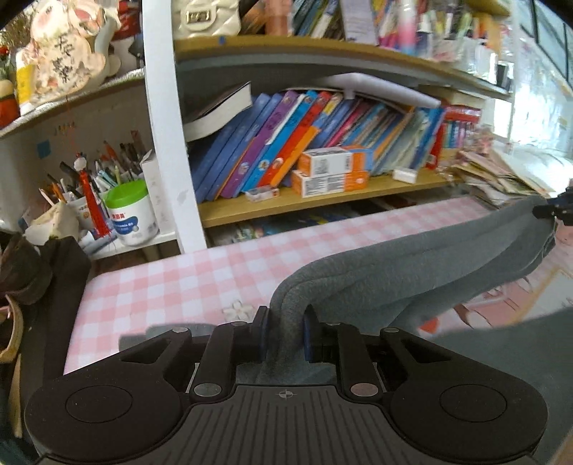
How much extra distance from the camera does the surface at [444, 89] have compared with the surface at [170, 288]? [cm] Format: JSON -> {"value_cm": 19.2}
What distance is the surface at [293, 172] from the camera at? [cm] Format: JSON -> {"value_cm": 49.5}
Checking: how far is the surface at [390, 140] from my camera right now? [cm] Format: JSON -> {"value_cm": 53.6}
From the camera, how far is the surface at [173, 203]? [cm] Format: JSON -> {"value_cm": 37.2}
